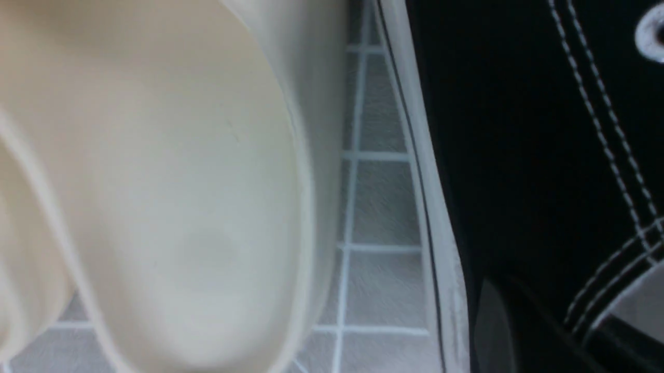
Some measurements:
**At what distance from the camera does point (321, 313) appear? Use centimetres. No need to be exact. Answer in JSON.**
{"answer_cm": 19}

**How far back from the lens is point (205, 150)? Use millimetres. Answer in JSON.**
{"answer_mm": 159}

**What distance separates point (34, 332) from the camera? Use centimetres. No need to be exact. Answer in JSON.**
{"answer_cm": 17}

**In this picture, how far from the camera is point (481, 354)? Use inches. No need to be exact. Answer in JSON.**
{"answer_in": 4}

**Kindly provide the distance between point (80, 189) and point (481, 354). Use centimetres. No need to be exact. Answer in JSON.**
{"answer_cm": 13}

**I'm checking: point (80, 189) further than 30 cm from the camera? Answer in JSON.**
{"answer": false}

